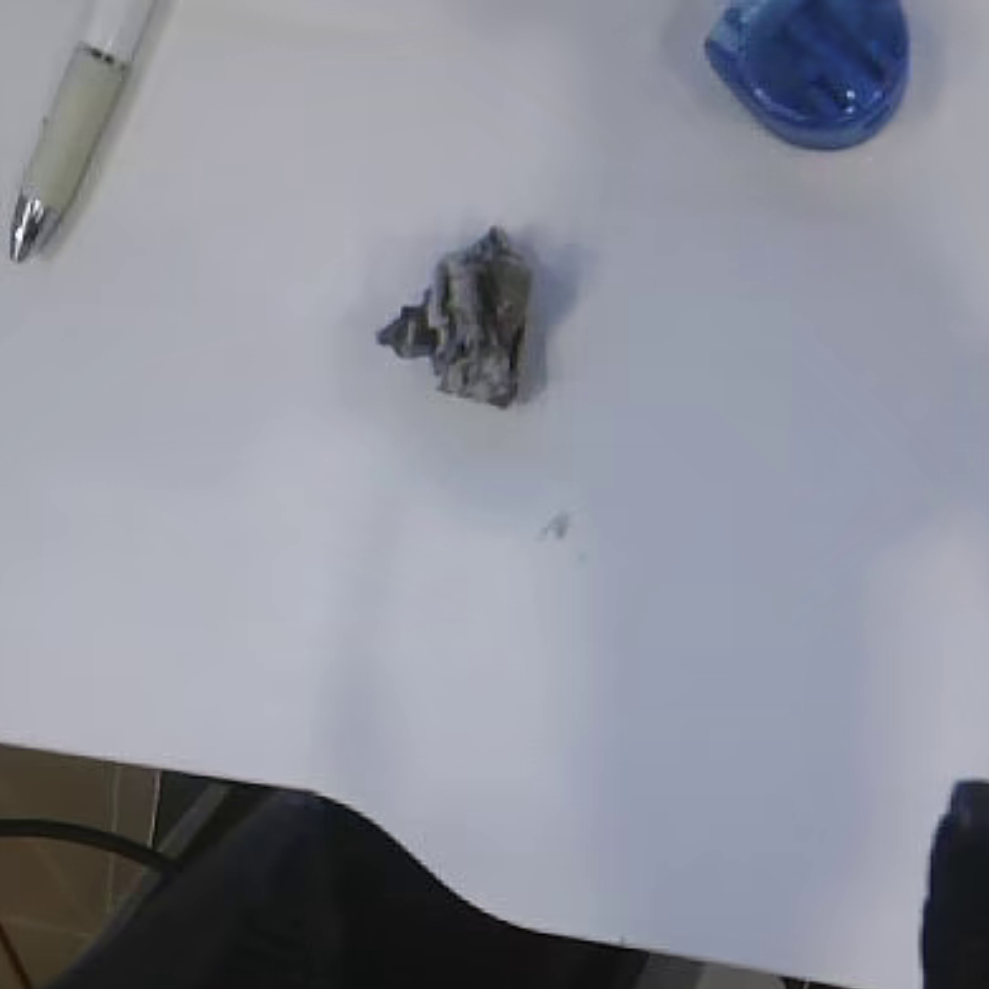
1. Homework: in the wrist camera image, how far above or below the gripper axis is the paper ball?
up: 0.8 cm
2. Is the paper ball to the gripper's left or to its right?
left
3. Which ways, and how much each, should the gripper shift so its fingertips land on the blue sharpener?
right: 4.3 cm, up: 6.1 cm, forward: 18.2 cm
4. Still short of the paper ball after the jaws advance 8 cm straight ahead?
yes
